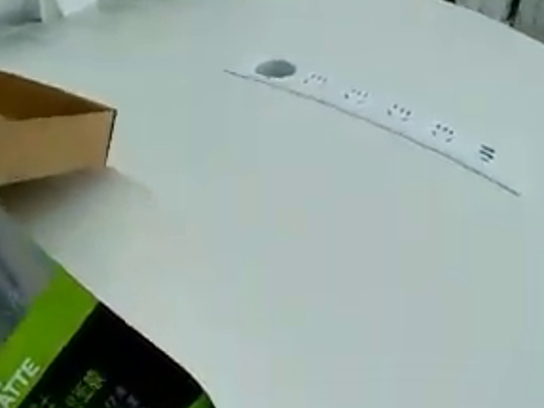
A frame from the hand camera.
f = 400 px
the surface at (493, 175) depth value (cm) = 28.9
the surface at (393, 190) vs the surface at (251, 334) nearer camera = surface at (251, 334)
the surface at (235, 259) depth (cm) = 21.6
